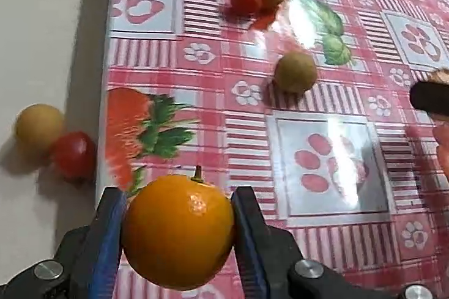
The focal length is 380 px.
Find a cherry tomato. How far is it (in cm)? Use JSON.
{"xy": [75, 151], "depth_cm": 16.7}
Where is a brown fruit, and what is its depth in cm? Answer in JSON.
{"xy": [296, 71], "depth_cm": 21.6}
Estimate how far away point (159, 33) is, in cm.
24.8
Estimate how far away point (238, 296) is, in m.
0.156
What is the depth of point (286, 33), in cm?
26.3
